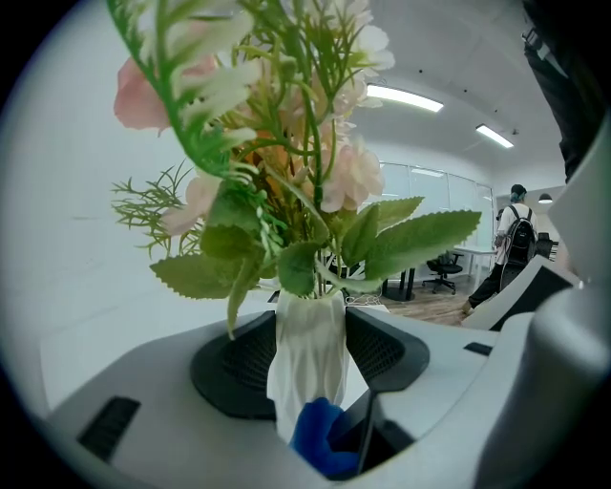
The segment joining point (233, 272) and the vase near (305, 326) has a length of 5.8 cm.
Measured point to point, point (405, 188) and point (400, 304) are 206.6 cm apart.
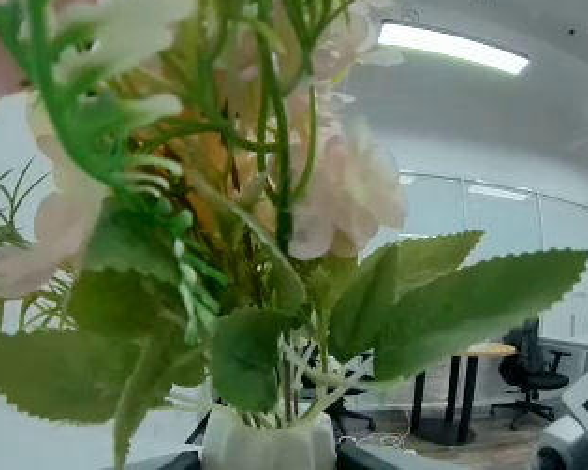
The segment joining point (465, 440) and point (426, 233) has a length of 190.9 cm.
Measured point to point, point (311, 214) and point (356, 90) are 326.9 cm apart.
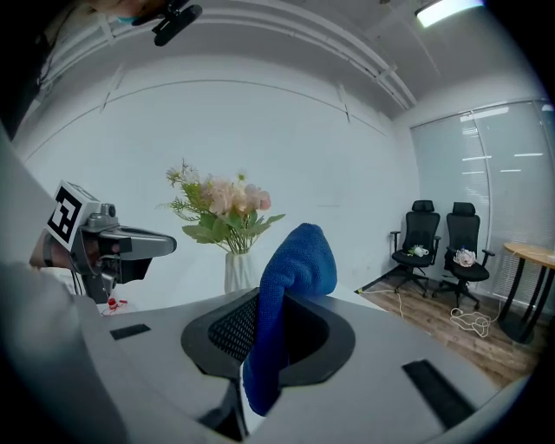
The segment joining point (319, 213) and the vase near (236, 270) has a length of 95.8 cm.
Measured point to point, point (246, 117) and point (358, 281) are 195.1 cm apart.
